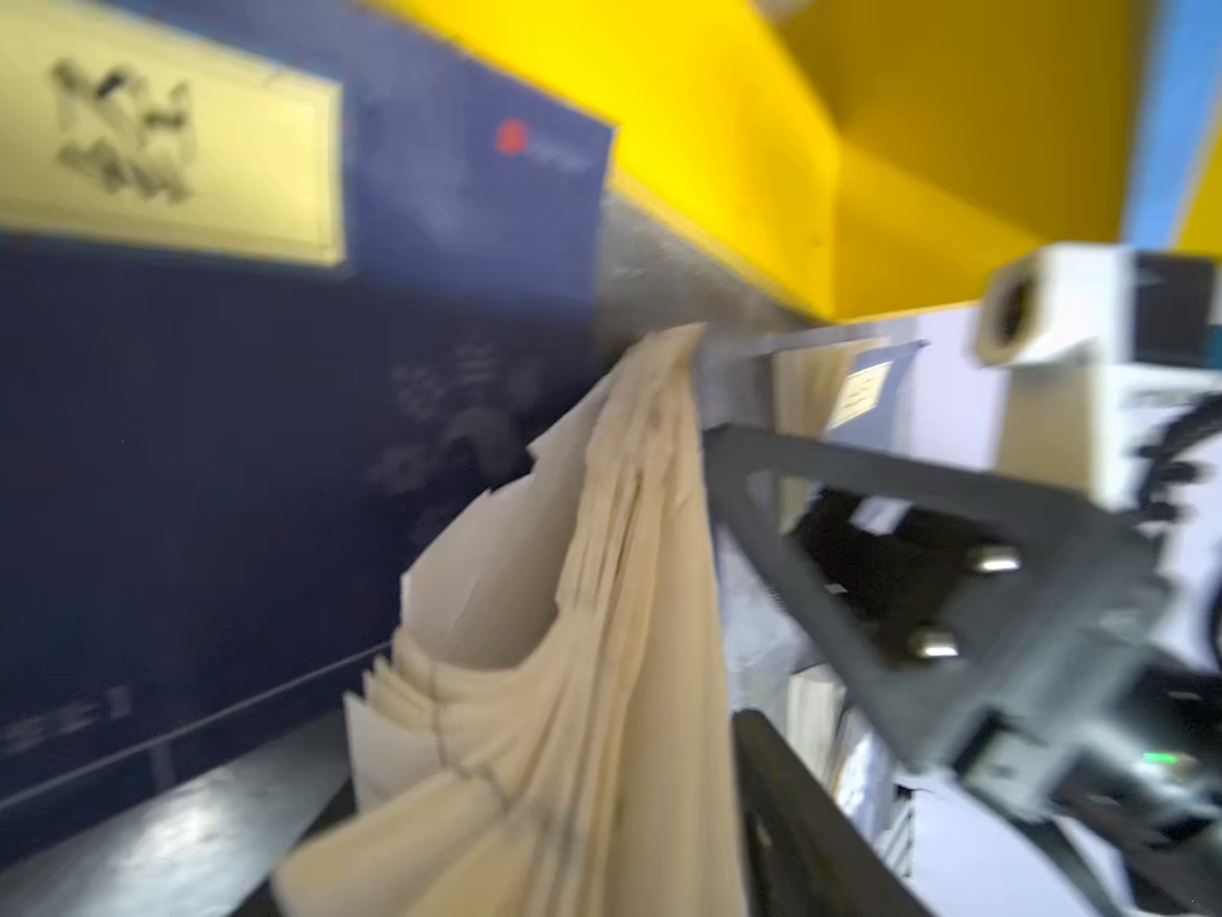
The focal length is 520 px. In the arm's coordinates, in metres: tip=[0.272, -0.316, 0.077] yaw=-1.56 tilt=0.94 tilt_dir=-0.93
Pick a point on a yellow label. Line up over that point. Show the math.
Yellow label: at (59, 119)
Where the gripper would land: (566, 749)
Offset right in the image ≈ -0.065 m
Offset up in the image ≈ 0.096 m
Image right, in the arm's axes = (cos(yaw), sin(yaw)) = (cos(-1.56), sin(-1.56)) = (0.011, -1.000)
Image up, in the arm's axes = (-sin(yaw), cos(yaw)) = (1.000, 0.011)
Move = offset right × image right + offset up × image up = -0.065 × (0.011, -1.000) + 0.096 × (1.000, 0.011) = (0.095, 0.066) m
New position = tip + move = (0.272, -0.316) + (0.095, 0.066) = (0.367, -0.250) m
Distance to move = √(0.095² + 0.066²) = 0.116 m
Lined up before moving (within 0.02 m)? 0.116 ≥ 0.02, so no
